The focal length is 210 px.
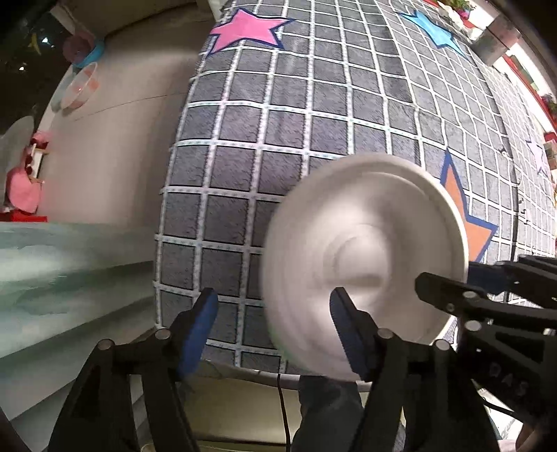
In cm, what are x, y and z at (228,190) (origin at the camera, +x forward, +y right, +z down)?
(22.7, -5.0, -5.0)

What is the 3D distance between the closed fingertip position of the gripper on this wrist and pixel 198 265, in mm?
132

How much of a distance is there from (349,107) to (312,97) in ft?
0.157

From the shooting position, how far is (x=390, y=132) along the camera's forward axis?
0.712 ft

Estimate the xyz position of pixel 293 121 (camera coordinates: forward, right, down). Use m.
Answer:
(0.222, 0.023, -0.133)

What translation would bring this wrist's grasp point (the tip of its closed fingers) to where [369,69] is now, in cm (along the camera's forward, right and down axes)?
(8.6, 13.9, -27.7)

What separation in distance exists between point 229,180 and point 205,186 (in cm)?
2.9

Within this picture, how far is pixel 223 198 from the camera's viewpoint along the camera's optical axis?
0.228 m

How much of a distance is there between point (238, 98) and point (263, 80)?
0.042m

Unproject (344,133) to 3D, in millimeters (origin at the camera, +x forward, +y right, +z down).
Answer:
(220, 83, -119)

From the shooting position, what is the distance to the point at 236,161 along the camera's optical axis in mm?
225

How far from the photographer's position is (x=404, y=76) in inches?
8.30

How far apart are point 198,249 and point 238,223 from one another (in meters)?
0.056

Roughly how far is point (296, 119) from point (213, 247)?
6.96 inches

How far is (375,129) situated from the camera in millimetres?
218

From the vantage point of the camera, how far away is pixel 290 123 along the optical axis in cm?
22.2

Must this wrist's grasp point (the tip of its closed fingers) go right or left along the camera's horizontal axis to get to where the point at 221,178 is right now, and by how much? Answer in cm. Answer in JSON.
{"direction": "left", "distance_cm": 5.7}

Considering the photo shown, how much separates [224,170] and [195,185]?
0.037 meters

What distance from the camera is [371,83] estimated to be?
216mm

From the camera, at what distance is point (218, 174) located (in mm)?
227

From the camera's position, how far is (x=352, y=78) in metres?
0.217
